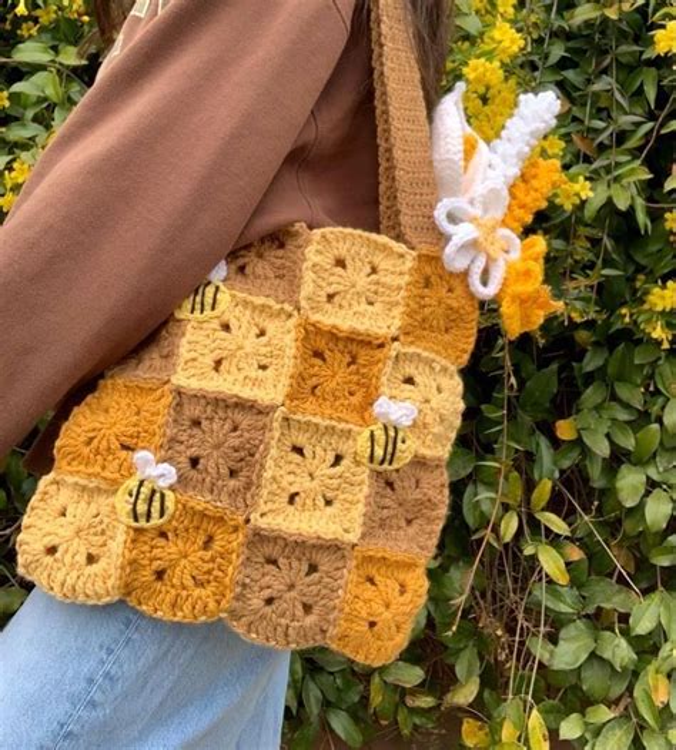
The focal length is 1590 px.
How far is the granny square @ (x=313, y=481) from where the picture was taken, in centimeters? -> 128
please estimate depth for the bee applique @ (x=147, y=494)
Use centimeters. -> 121
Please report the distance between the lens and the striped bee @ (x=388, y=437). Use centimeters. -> 129
